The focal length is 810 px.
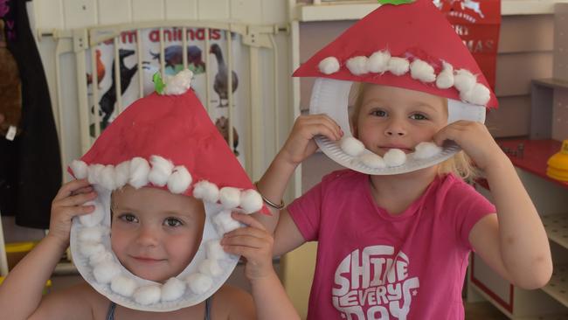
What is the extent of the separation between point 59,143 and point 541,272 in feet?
6.20

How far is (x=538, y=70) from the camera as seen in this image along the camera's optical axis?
9.66 ft

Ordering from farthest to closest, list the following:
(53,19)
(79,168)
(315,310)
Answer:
(53,19), (315,310), (79,168)

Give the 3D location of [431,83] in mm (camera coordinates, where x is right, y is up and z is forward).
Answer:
(230, 120, 1264)

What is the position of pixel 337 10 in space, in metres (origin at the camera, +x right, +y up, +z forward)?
(0.18, 0.49, 2.63)

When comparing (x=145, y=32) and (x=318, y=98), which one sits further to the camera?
(x=145, y=32)

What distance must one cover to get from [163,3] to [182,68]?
0.73ft

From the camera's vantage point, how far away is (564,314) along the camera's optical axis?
2.66m

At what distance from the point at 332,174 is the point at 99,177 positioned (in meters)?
0.48

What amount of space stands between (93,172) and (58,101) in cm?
160

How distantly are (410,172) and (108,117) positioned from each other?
159 cm

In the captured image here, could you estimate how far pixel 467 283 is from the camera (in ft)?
9.66

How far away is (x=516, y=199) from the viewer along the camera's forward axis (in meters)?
1.20

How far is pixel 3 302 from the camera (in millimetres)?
1265

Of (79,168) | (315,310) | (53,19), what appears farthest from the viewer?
(53,19)

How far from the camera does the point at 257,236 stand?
118 centimetres

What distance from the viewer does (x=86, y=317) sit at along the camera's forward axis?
4.40ft

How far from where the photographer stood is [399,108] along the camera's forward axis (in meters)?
1.30

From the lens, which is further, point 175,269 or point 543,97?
point 543,97

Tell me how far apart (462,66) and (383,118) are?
154 millimetres

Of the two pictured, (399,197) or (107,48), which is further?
(107,48)

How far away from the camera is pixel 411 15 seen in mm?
1293

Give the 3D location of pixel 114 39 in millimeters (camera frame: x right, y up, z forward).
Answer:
(-552, 393, 2639)
